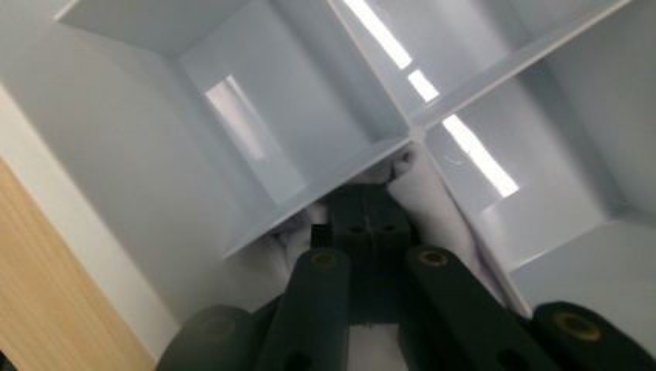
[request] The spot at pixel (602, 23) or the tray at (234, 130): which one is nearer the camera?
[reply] The spot at pixel (602, 23).
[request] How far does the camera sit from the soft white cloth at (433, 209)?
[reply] 8.8 cm.
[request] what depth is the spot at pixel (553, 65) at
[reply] 11.6 cm.
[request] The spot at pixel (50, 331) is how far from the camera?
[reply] 16.7 cm.
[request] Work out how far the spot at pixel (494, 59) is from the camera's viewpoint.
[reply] 12.1 cm.
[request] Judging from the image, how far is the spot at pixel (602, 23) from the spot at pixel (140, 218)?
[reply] 12.3 cm.
